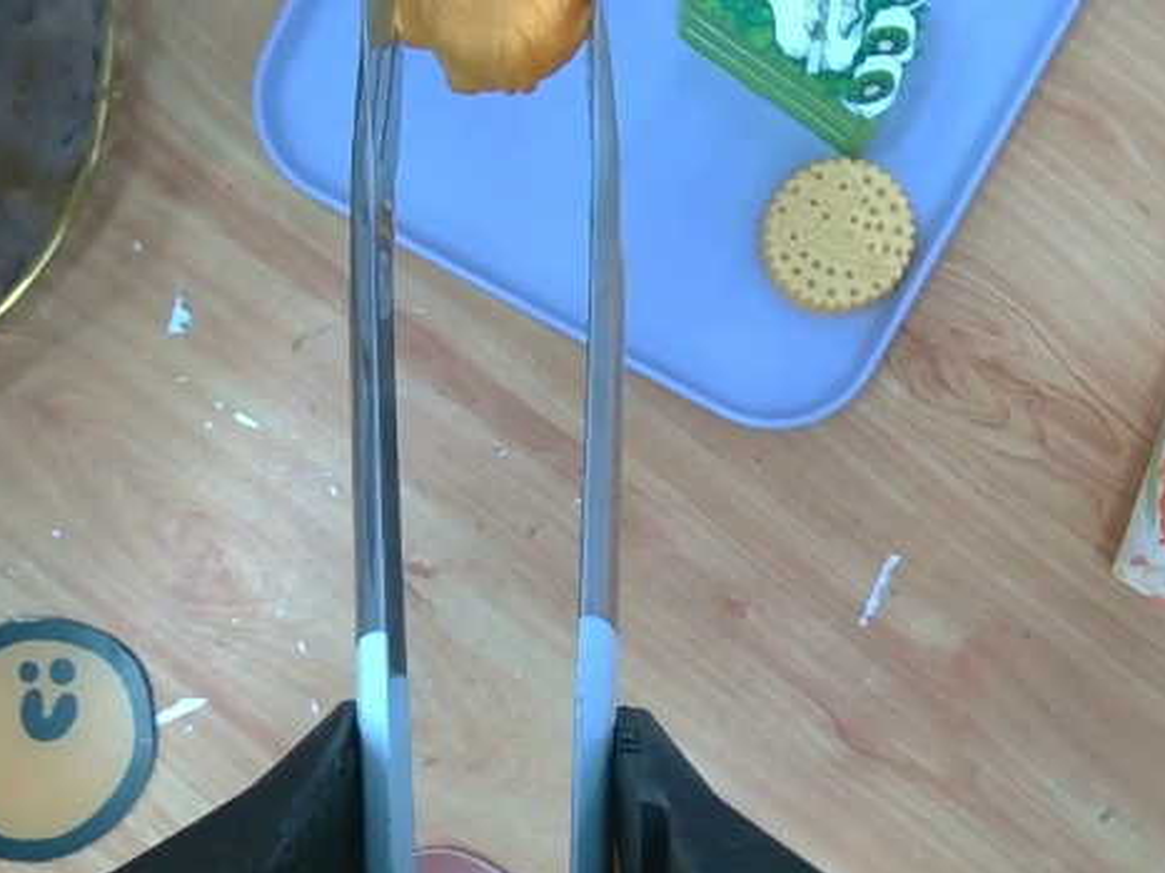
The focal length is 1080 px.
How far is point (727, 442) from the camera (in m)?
0.356
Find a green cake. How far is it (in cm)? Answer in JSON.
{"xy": [819, 51], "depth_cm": 31.0}
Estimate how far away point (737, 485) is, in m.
0.356
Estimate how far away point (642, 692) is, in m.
0.363
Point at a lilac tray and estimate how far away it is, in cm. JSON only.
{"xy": [767, 362], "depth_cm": 34.9}
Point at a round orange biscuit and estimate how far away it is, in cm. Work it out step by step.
Position in the image: (841, 225)
Edge pixels: (762, 234), (914, 234)
Span in the image = 914 - 762 = 152 px
True span ≈ 4.7 cm
Depth = focal length × true span / span in the image = 1080 × 4.7 / 152 = 33.4 cm
